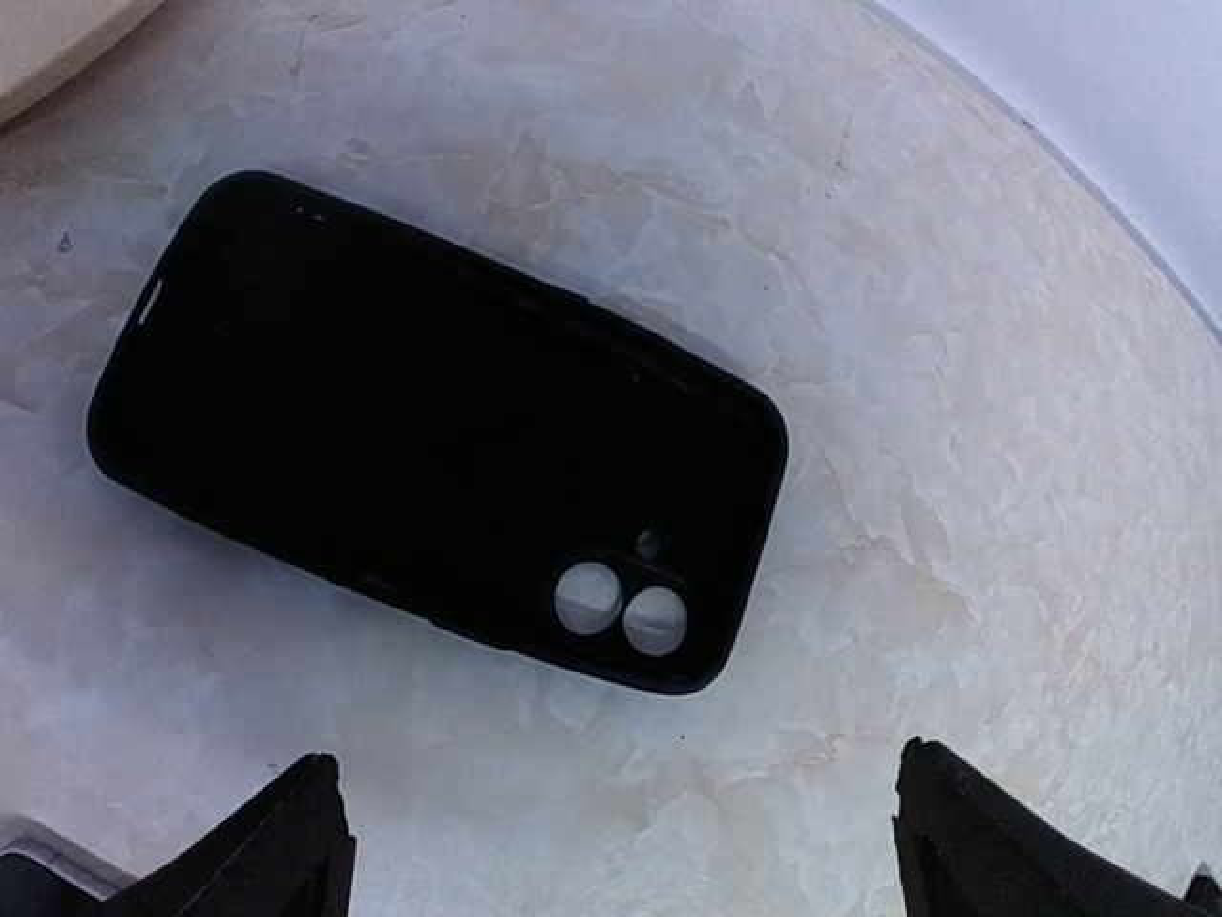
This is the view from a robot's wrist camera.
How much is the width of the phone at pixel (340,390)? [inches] About 3.1 inches, judging by the image.
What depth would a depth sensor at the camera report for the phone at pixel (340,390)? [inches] Depth: 5.3 inches.
